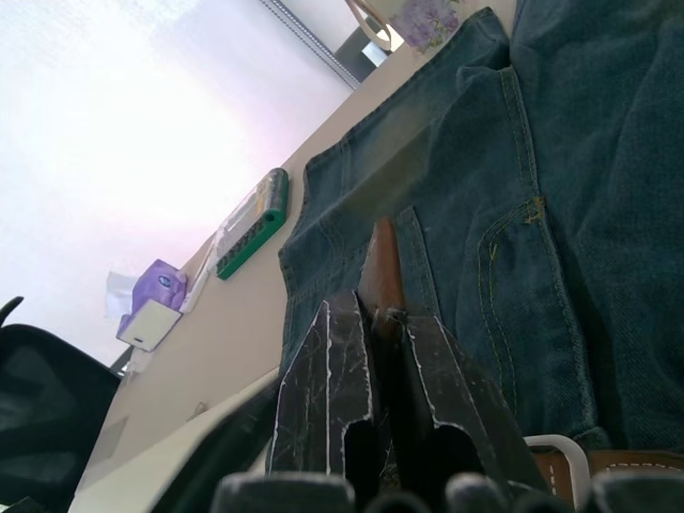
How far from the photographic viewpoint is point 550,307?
185mm

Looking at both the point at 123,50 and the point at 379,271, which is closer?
the point at 379,271

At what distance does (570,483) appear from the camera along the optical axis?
5.09 inches

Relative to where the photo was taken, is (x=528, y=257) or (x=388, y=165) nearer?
(x=528, y=257)

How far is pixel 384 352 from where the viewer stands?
7.8 cm

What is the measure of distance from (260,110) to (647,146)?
0.698 m

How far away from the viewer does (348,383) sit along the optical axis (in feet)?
0.205

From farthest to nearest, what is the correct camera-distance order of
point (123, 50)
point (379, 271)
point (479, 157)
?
point (123, 50)
point (479, 157)
point (379, 271)

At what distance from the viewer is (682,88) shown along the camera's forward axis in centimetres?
18.7

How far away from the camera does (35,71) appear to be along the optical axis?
758 mm

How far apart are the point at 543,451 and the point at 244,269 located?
18.24 inches

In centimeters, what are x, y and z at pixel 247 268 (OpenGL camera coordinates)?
(-12.3, -1.9, -54.9)

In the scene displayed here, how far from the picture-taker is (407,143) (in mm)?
360

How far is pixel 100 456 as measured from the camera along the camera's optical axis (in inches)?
23.86

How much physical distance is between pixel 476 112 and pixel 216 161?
663mm

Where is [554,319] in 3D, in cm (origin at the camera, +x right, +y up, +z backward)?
(9.3, -2.8, -18.1)

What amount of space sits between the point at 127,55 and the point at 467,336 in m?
0.799
